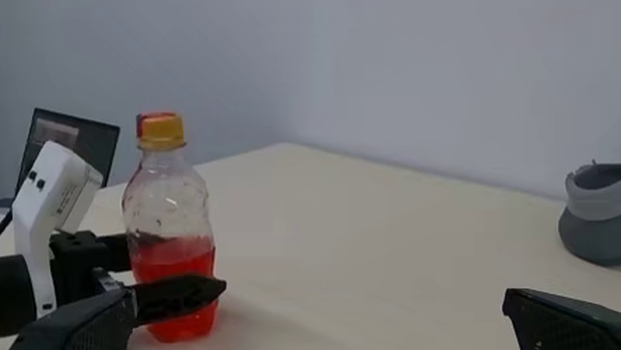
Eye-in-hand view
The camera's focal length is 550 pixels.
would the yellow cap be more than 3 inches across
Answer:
no
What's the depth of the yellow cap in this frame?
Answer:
about 13.6 inches
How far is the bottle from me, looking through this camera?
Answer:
about 13.9 inches
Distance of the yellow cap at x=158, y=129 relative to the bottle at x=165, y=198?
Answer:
about 1.7 inches
